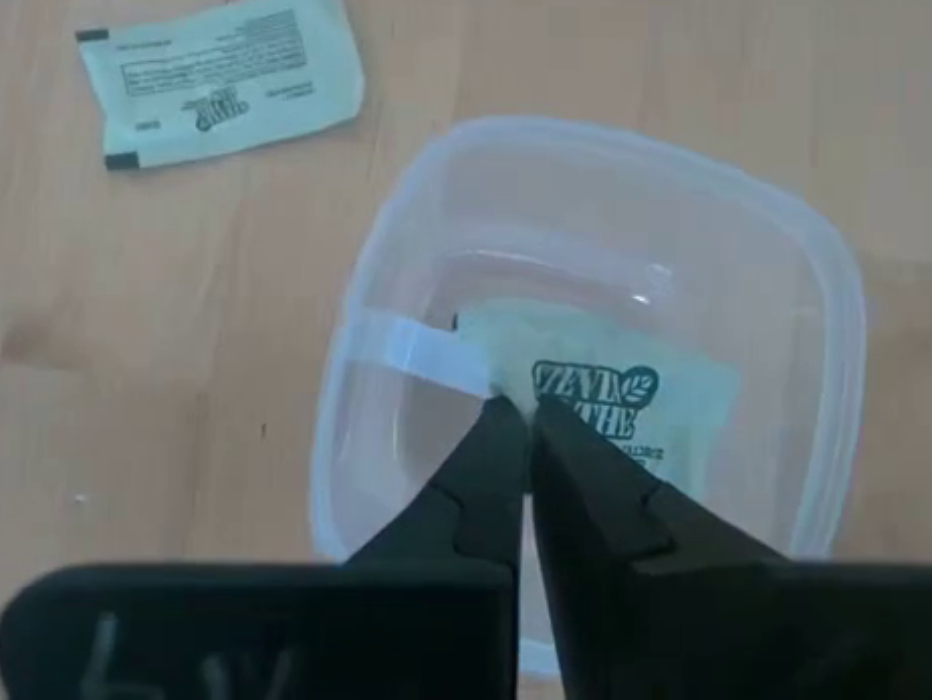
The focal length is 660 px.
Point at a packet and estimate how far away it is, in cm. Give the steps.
Pixel: (222, 81)
Edge pixels: (99, 104), (356, 48)
Size in pixels = √((356 - 99)² + (104 - 48)²) = 263 px
Physical size ≈ 6.1 cm
Distance = focal length × physical size / size in pixels = 660 × 6.1 / 263 = 15.3 cm
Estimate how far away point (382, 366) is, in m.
0.15
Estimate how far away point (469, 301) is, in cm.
15.5
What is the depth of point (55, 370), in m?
0.15
